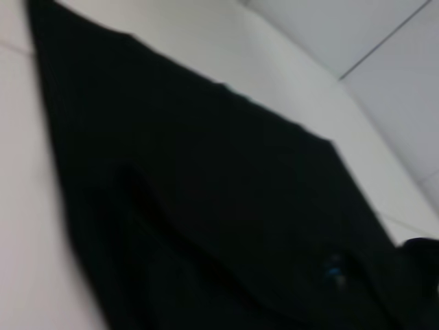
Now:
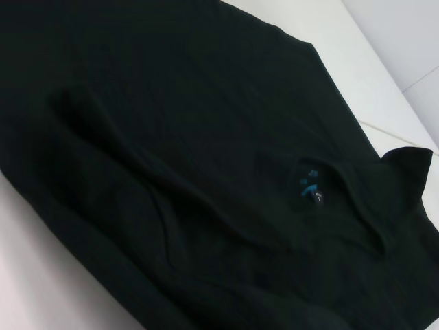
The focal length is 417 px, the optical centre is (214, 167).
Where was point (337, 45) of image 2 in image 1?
[354, 140]
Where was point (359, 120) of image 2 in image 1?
[376, 211]
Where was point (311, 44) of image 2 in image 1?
[332, 140]
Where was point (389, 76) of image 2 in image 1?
[404, 169]
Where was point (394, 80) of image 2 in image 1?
[408, 173]
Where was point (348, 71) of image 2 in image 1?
[365, 165]
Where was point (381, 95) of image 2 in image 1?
[397, 188]
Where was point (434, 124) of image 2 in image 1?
out of view
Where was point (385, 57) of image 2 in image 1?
[399, 151]
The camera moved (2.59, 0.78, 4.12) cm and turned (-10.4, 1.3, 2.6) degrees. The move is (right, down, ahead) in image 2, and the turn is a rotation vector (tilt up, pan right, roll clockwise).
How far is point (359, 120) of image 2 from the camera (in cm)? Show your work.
In image 1: (376, 211)
Lens distortion: small
Corrected for the turn = (376, 211) rotated by (10.4, -1.3, -2.6) degrees = (365, 128)
Shift in y = 128 - 120 = 8 px, too small to triangulate
Depth by eye ~ 61.7 cm
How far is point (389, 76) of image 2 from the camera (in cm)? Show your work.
In image 1: (404, 169)
Lens distortion: small
Corrected for the turn = (404, 169) rotated by (10.4, -1.3, -2.6) degrees = (394, 84)
Shift in y = 84 - 76 = 8 px, too small to triangulate
Depth by eye ~ 93.3 cm
